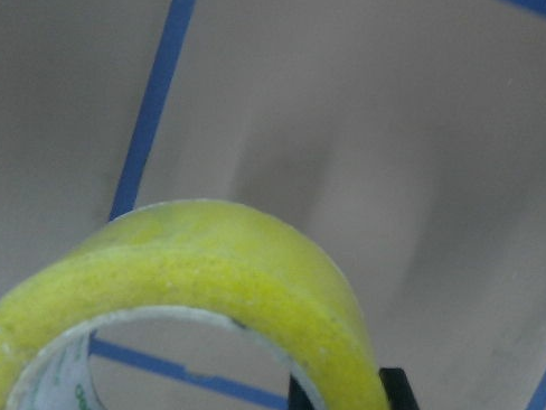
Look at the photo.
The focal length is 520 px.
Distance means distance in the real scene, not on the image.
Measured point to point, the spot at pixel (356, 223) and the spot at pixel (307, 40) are 9 centimeters apart.
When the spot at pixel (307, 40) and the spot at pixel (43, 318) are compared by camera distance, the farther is the spot at pixel (307, 40).
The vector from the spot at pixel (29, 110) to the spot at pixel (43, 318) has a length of 17 centimeters.
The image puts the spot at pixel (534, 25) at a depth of 23 centimeters.
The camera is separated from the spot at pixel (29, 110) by 25 centimeters.
